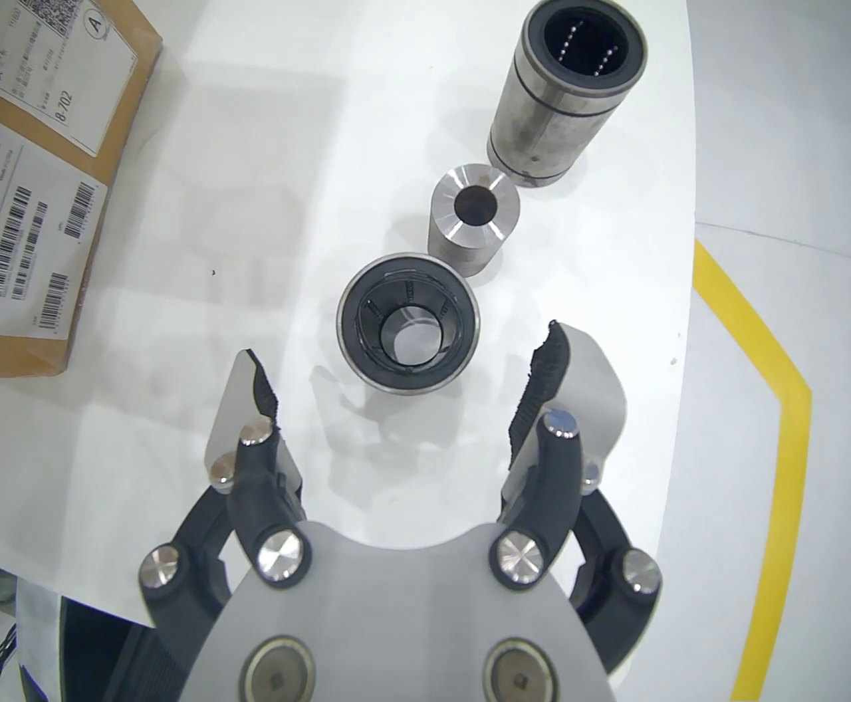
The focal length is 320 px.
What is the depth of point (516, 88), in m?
0.130
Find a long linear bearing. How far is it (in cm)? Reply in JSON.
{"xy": [566, 101], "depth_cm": 11.7}
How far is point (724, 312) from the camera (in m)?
0.760
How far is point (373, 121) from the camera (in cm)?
18.8
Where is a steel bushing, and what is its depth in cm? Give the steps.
Location: (473, 219)
Opposite edges: (433, 191), (506, 239)
Apparent size = sqrt((506 - 433)**2 + (239 - 191)**2) = 87 px
Real size ~ 3.7 cm
Distance = focal length * real size / apparent size = 320 * 3.7 / 87 = 13.6 cm
